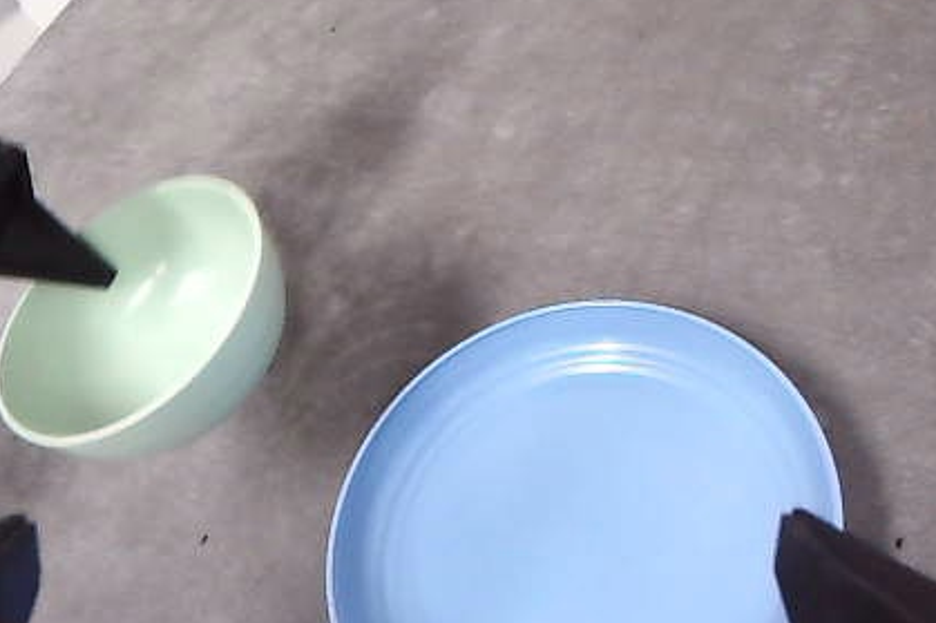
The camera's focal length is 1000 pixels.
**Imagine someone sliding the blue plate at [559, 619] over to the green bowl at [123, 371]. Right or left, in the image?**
left

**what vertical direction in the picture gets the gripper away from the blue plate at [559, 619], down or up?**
up

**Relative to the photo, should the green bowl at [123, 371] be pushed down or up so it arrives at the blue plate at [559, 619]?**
down

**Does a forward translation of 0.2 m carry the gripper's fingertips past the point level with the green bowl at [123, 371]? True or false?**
false

